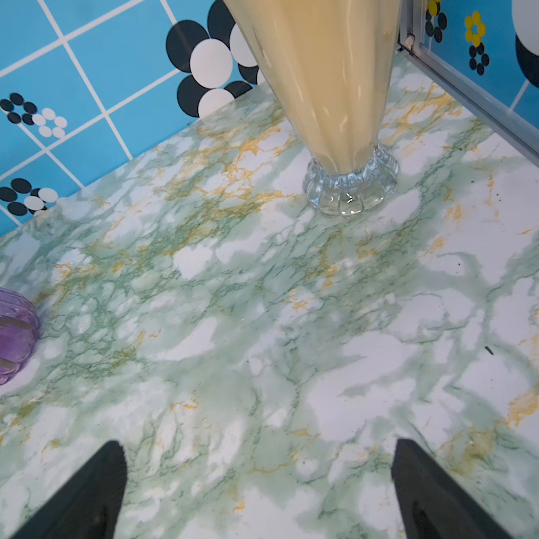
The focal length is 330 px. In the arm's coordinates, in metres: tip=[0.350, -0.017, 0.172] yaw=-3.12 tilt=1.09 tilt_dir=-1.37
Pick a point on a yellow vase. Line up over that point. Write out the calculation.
Yellow vase: pixel (327, 78)
Going straight down, the gripper lands at: (332, 489)
Error right in the image ≈ 0.042 m
Error up in the image ≈ 0.203 m
Image right, in the arm's axes = (cos(yaw), sin(yaw)) = (cos(-3.12), sin(-3.12)) = (-1.000, -0.022)
Image up, in the arm's axes = (-sin(yaw), cos(yaw)) = (0.022, -1.000)
Move = error right × image right + error up × image up = 0.042 × (-1.000, -0.022) + 0.203 × (0.022, -1.000) = (-0.038, -0.204) m
New position = tip + move = (0.350, -0.017) + (-0.038, -0.204) = (0.312, -0.221) m
Distance to move = √((-0.038)² + (-0.204)²) = 0.208 m
Lined up before the move (within 0.02 m)? 0.208 ≥ 0.02, so no
